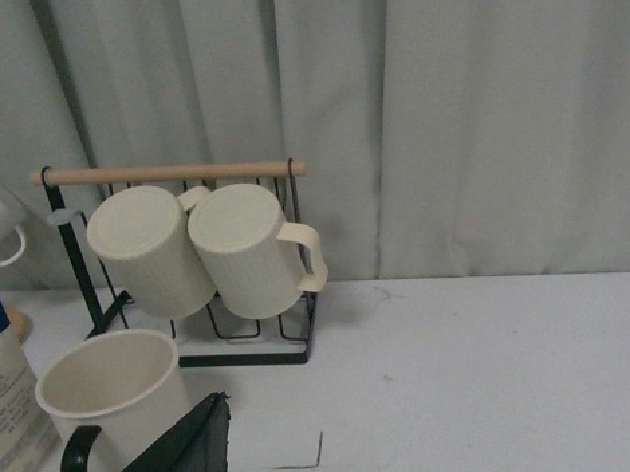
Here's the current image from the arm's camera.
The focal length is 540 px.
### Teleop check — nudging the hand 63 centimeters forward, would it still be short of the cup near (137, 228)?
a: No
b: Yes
a

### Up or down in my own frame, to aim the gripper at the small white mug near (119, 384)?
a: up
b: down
b

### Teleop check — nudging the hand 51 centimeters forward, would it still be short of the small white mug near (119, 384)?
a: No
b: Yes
a

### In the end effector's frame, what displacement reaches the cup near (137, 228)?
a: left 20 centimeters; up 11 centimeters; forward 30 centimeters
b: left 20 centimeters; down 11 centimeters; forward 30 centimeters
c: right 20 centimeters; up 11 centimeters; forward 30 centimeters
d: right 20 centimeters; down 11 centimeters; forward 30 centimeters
b

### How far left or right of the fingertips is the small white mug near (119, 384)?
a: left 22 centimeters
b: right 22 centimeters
a

